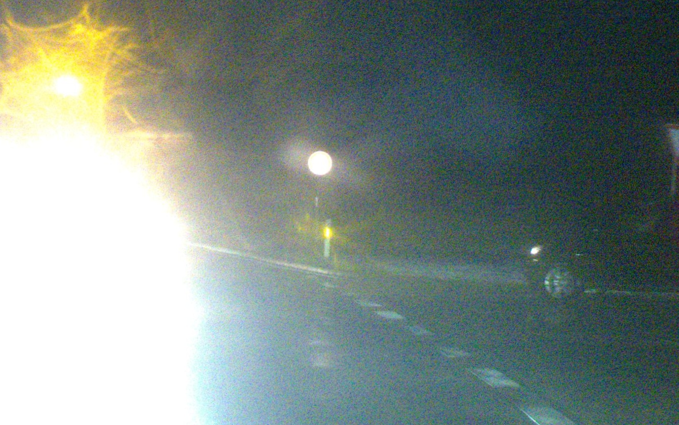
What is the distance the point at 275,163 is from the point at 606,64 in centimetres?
1537

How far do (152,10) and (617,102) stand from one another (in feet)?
94.3

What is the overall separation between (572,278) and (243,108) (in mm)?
19000

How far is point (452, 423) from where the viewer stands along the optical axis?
41.0 ft

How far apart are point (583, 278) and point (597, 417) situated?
48.8 feet

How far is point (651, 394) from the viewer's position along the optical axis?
14217mm

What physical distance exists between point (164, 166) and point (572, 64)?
3966 cm

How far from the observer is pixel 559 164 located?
5783 cm

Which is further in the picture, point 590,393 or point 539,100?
point 539,100

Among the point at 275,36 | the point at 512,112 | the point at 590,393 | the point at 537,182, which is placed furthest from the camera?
the point at 512,112

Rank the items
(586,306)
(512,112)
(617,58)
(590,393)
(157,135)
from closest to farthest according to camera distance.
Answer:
(590,393) < (586,306) < (617,58) < (157,135) < (512,112)

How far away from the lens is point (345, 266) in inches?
1772

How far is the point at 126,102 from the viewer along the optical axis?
74261mm

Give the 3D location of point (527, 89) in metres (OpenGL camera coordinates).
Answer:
(8.24, 5.32, -75.64)

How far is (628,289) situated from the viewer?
27.0 m

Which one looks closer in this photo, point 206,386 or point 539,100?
point 206,386

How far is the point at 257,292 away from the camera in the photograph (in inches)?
1768

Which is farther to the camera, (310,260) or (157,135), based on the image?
(157,135)

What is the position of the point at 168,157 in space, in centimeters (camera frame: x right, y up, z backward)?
(-688, 221, -6920)

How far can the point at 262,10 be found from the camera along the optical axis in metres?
55.1

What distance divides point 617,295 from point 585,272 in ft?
2.15

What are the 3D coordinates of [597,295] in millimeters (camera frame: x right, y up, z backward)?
(4060, -1291, -27115)

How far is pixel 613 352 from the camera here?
727 inches
